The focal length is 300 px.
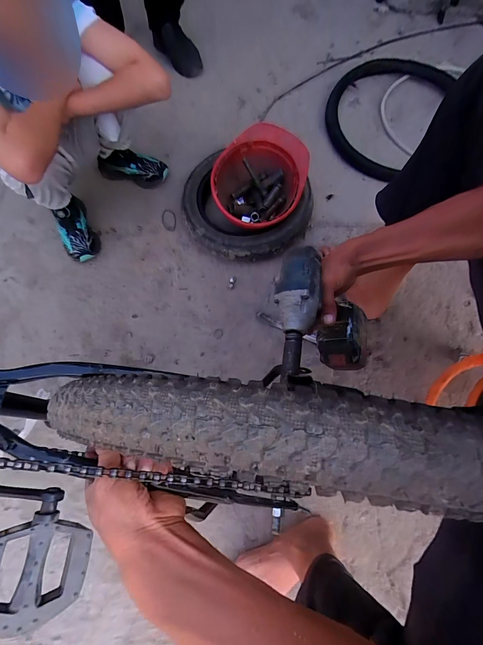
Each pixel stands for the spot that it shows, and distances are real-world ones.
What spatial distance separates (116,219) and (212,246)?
0.326m

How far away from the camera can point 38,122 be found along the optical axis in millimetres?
514

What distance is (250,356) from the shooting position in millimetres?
761

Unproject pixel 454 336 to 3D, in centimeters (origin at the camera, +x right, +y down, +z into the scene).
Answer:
(52.9, 3.5, 73.9)

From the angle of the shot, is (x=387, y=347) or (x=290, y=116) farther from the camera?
(x=290, y=116)

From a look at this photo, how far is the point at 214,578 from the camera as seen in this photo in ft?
0.781

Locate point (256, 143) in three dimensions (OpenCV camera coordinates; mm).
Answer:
(38, -456, 762)

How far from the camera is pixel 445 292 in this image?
76.5 cm

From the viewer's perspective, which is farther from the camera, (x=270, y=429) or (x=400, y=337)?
(x=400, y=337)

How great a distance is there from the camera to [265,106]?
100.1 centimetres

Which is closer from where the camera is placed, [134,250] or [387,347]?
[387,347]

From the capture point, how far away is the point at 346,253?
17.94 inches

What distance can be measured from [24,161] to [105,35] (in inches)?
10.46

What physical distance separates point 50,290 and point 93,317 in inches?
6.54

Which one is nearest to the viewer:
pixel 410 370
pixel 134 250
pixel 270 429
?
pixel 270 429

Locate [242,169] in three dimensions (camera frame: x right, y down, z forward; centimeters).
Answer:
(0.3, -39.7, 77.3)

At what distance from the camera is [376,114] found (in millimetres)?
964

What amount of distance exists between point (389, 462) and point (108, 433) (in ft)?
0.467

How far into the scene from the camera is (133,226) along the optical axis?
869 mm

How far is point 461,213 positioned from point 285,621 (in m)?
0.472

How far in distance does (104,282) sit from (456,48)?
139.2cm

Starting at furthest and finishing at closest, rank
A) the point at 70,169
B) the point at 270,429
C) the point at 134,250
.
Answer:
the point at 134,250
the point at 70,169
the point at 270,429

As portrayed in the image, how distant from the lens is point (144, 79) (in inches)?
21.70
